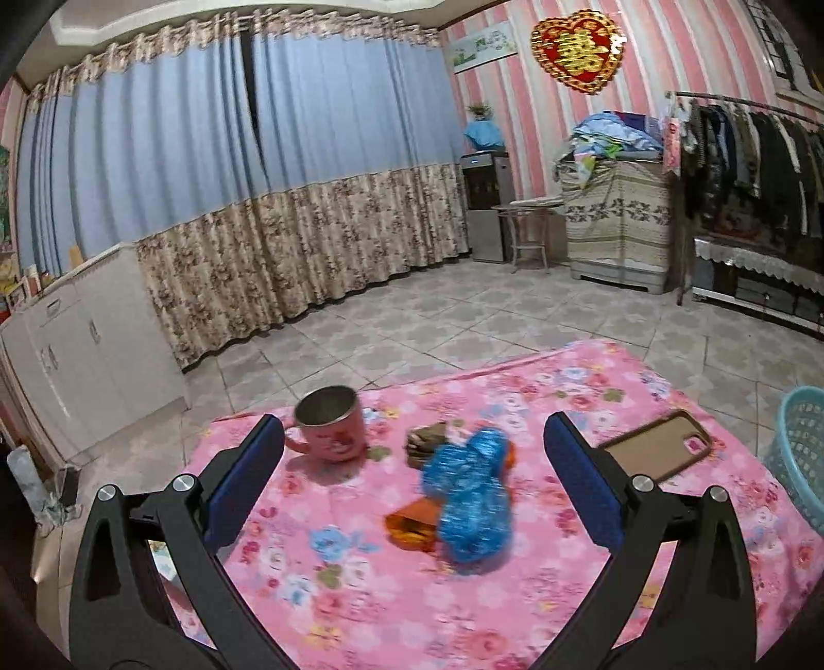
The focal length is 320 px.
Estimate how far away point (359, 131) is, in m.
2.200
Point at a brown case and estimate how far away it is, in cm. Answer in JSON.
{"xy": [659, 444], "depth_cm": 25.6}
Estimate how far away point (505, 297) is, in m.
2.004
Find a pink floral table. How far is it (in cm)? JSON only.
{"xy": [567, 392], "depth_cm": 38.0}
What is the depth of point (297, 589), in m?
0.196
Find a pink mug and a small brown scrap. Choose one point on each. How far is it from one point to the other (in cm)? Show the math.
Pink mug: pixel (330, 425), depth ≈ 31.0 cm
Small brown scrap: pixel (428, 441), depth ≈ 31.9 cm
Gap in the image plane ≈ 10.2 cm
Depth gap = 31.9 - 31.0 = 0.9 cm
Distance = sqrt(gap in the image plane^2 + depth gap^2) = sqrt(10.2^2 + 0.9^2) = 10.2 cm
